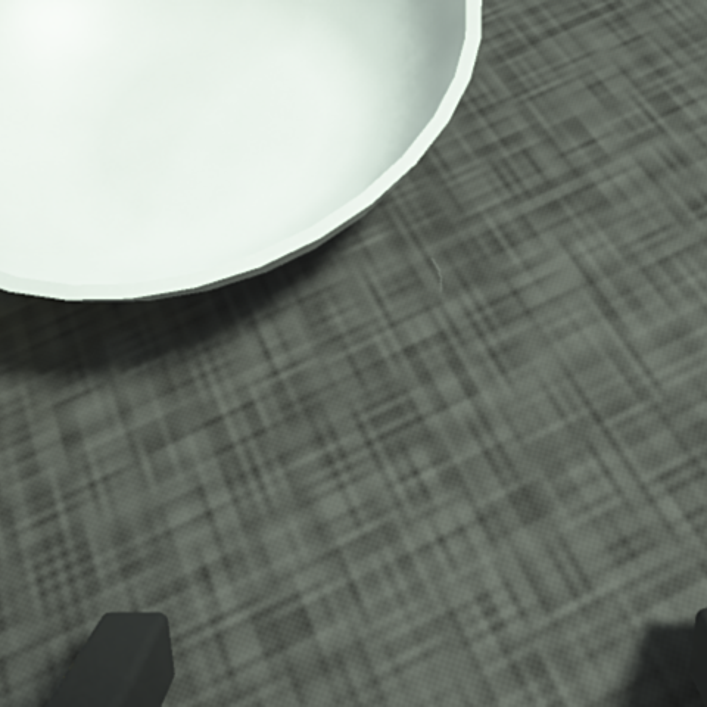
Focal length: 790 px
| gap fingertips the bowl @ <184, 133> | 13.0 centimetres |
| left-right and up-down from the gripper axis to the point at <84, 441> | 6.8 centimetres left and 1.7 centimetres up |
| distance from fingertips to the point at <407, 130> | 10.1 centimetres |
